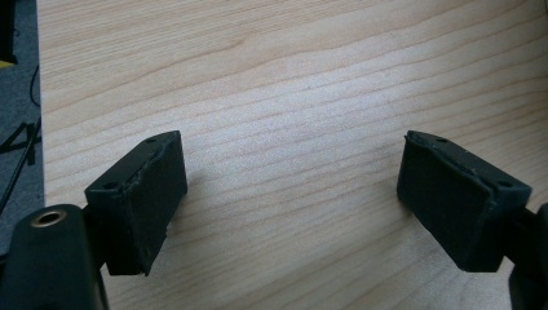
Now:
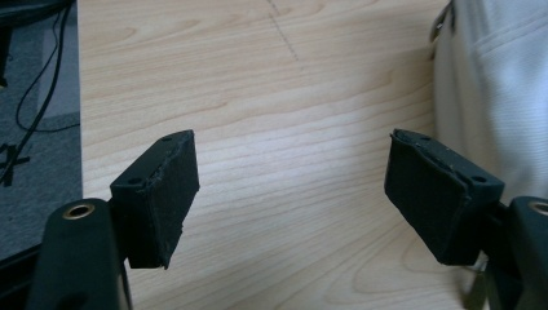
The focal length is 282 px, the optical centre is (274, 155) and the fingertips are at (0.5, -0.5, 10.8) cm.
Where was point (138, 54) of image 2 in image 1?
out of view
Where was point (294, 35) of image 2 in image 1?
out of view
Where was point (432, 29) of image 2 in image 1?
out of view
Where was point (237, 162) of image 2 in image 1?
[263, 124]
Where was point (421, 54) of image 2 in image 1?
out of view
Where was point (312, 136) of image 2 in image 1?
[370, 80]
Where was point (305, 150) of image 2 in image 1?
[363, 102]
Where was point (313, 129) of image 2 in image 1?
[372, 71]
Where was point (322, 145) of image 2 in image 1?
[387, 93]
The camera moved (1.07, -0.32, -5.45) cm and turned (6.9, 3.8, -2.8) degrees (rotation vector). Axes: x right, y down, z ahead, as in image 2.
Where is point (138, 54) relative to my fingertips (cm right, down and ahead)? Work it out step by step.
In image 1: out of view, so can't triangulate
Estimated depth: about 20.7 cm
Right of the camera = (x - centre x) * depth / focal length = (138 - 274) * 20.7 / 282 = -10.0 cm
Down from the camera = (y - centre y) * depth / focal length = (54 - 155) * 20.7 / 282 = -7.4 cm
Offset = (right, down, depth) - fingertips = (-10.0, -7.4, 20.7) - (0.5, -0.5, 10.8) = (-10.5, -6.9, 9.9) cm
Between the fingers? no
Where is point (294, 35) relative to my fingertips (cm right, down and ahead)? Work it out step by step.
In image 1: out of view, so can't triangulate
Estimated depth: about 23.7 cm
Right of the camera = (x - centre x) * depth / focal length = (294 - 274) * 23.7 / 282 = 1.7 cm
Down from the camera = (y - centre y) * depth / focal length = (35 - 155) * 23.7 / 282 = -10.1 cm
Offset = (right, down, depth) - fingertips = (1.7, -10.1, 23.7) - (0.5, -0.5, 10.8) = (1.2, -9.6, 12.9) cm
Between the fingers? no
